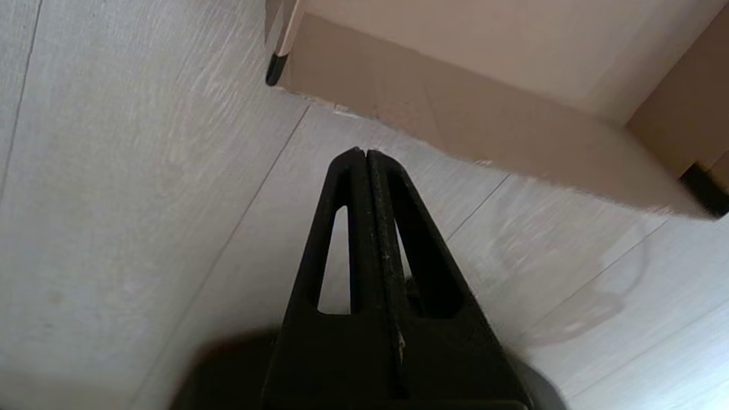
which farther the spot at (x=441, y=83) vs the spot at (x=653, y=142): spot at (x=653, y=142)
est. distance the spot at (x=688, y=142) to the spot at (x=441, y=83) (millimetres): 189
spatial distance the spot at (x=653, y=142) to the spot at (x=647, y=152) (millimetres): 10
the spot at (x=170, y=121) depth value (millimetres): 373
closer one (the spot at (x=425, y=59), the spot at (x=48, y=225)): spot at (x=425, y=59)
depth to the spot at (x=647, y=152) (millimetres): 398
